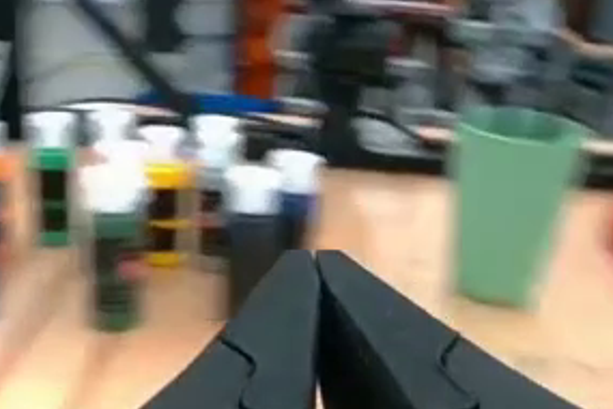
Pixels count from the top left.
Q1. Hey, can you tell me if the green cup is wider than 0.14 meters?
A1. No.

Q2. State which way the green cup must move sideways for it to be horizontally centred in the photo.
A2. Left.

